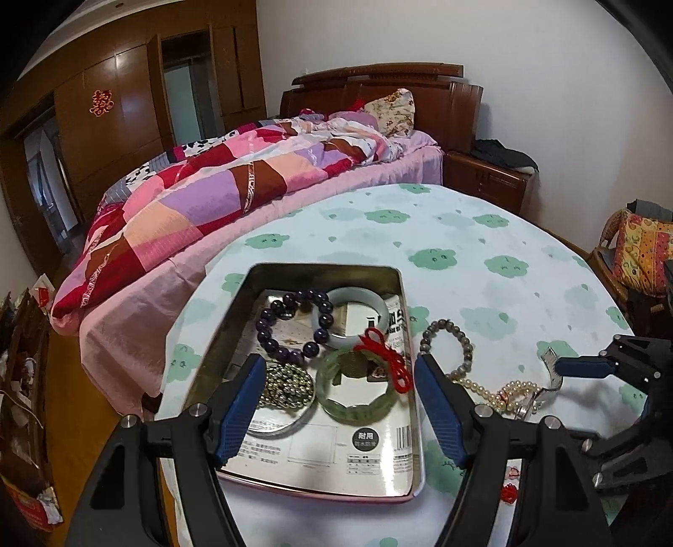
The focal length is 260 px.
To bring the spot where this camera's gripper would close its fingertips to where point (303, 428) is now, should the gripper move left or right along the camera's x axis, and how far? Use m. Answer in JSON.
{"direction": "left", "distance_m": 0.025}

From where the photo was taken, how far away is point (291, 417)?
0.173 m

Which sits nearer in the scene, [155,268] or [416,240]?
[416,240]

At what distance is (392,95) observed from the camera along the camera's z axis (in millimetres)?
1312

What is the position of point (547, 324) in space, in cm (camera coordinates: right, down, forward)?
(23.3, 3.9, 21.8)

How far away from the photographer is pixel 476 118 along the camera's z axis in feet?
3.728

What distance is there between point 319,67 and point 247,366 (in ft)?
9.240

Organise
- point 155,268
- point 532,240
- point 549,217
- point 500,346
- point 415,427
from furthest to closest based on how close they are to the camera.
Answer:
point 549,217
point 155,268
point 532,240
point 500,346
point 415,427

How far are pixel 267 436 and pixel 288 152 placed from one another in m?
1.069

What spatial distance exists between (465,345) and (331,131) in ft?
4.493

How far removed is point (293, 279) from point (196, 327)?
11.7 centimetres

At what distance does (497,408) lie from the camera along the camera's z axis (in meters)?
0.158

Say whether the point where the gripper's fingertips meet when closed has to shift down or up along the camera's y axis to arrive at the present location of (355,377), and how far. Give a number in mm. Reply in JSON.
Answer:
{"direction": "down", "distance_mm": 36}

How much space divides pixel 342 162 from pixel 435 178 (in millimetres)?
616

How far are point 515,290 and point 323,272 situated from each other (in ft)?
0.750

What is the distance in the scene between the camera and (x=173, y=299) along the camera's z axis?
62.0 cm

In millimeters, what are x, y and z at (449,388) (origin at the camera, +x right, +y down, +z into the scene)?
(41, 36, 84)

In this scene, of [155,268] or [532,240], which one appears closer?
[532,240]

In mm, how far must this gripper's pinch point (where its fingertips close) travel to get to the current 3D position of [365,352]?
69

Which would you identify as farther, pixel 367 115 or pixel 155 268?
pixel 367 115

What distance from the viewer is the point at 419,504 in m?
0.120

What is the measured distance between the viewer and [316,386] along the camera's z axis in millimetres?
184

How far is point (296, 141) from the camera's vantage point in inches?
41.77

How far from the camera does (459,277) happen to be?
11.26 inches

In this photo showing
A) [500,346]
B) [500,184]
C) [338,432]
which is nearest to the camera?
[338,432]

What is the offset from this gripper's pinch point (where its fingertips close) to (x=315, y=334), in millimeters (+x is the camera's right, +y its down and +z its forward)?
(-19, 1, 76)

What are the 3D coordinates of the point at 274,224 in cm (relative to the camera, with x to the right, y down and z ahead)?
(-10.3, -10.4, 39.4)
